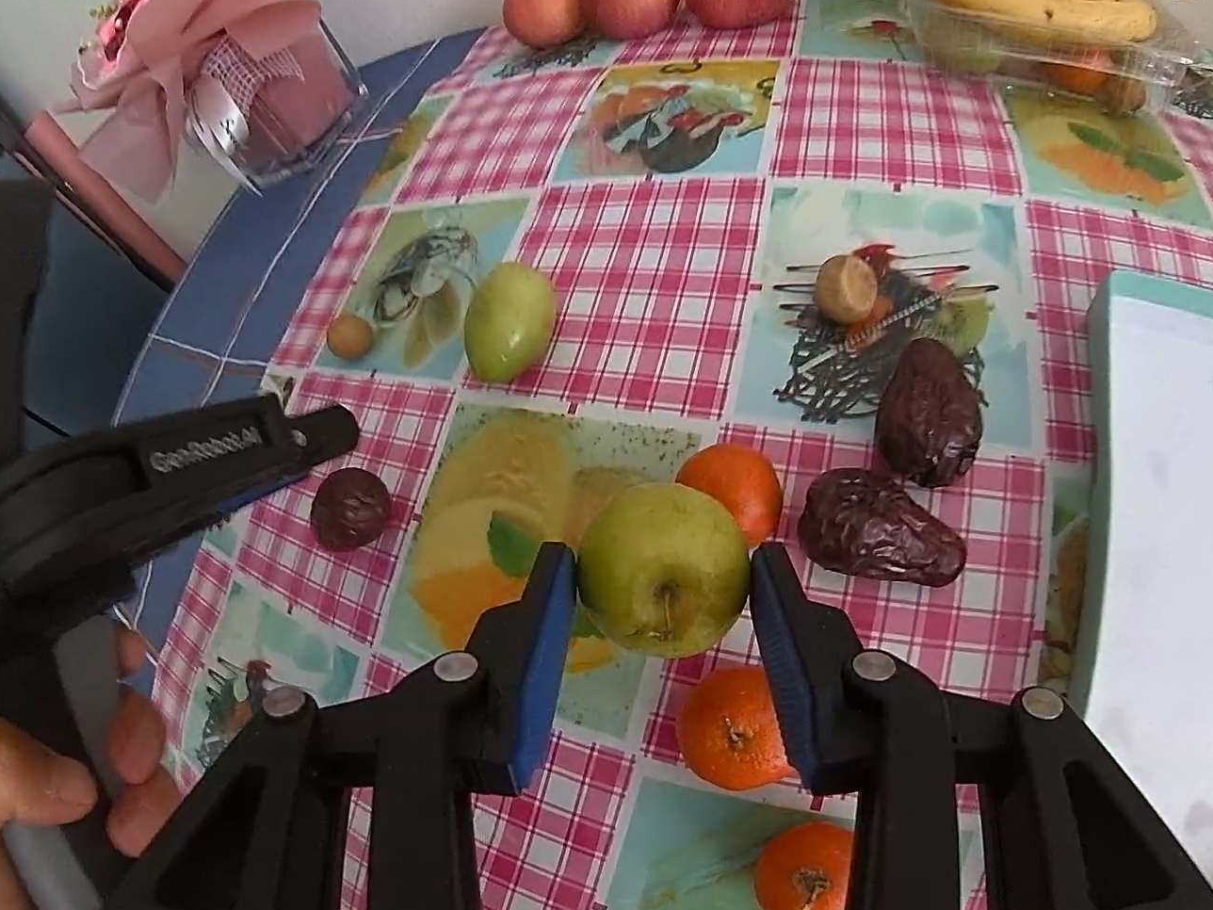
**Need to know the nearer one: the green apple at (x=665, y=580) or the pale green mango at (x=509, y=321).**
green apple

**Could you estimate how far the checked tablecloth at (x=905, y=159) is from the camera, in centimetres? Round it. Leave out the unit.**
24

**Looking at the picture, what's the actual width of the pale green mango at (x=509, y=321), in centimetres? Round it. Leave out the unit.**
4

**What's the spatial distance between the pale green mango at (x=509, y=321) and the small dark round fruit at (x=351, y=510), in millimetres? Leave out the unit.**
101

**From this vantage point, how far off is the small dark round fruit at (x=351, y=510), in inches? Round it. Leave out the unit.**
8

